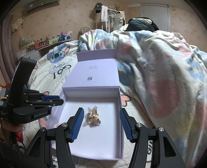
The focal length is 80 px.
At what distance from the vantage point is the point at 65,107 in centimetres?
29.1

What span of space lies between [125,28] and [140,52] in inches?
23.70

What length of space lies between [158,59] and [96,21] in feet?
6.821

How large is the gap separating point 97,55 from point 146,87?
311 mm

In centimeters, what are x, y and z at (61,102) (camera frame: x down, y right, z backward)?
(3.8, -11.1, -19.8)

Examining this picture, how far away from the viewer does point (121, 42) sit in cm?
35.2

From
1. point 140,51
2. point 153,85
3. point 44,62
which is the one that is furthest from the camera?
point 44,62

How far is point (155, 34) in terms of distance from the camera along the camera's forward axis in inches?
9.16

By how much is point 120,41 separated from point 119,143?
444 millimetres

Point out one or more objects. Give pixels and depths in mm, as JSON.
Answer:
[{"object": "rumpled printed duvet", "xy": [161, 77], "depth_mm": 184}]

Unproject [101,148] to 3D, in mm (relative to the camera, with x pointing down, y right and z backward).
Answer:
(171, -2, -177)

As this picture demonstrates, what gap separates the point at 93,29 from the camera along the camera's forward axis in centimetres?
156.7

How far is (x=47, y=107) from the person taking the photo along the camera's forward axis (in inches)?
5.04

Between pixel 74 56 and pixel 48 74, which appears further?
pixel 74 56

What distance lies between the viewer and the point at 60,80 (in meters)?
0.414

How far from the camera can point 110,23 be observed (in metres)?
1.350

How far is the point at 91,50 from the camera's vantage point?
0.558 meters
